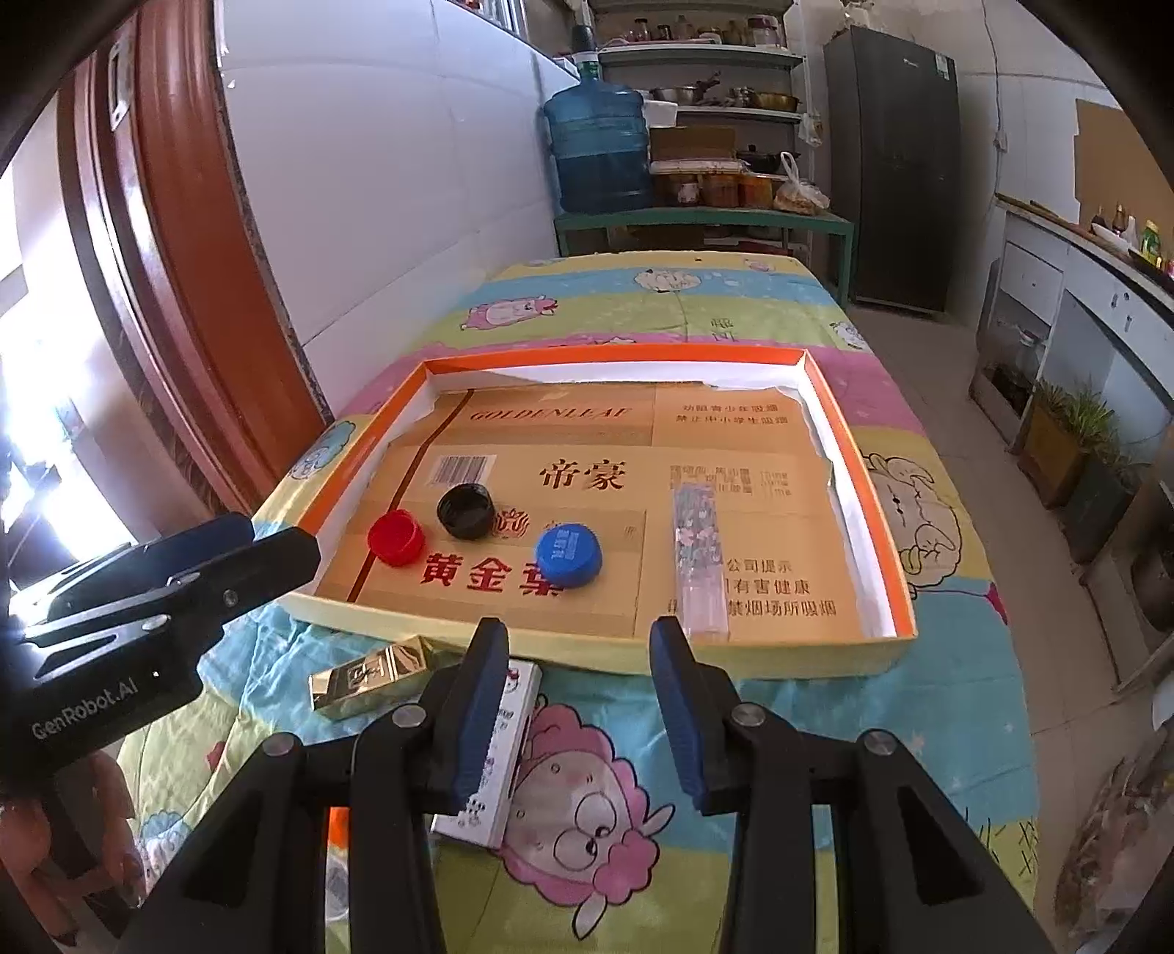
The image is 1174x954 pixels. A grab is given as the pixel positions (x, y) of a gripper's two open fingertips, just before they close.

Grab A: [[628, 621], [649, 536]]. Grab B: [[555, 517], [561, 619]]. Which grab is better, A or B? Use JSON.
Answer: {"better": "B", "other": "misses"}

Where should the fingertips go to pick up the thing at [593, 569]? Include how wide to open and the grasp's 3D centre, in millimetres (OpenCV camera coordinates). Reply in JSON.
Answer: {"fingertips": [[517, 574], [622, 549]], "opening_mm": 52, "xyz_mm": [-6, 24, 214]}

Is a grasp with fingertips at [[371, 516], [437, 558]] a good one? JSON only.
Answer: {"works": true}

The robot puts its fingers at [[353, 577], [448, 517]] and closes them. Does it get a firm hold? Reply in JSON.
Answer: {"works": false, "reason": "blocked"}

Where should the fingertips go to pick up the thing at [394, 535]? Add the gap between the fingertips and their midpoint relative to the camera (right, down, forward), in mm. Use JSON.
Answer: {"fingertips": [[365, 565], [426, 516]], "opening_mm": 44, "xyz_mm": [-102, 15, 232]}

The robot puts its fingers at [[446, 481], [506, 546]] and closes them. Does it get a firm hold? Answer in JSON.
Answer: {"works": true}

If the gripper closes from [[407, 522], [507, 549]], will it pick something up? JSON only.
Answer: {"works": false, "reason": "slips"}

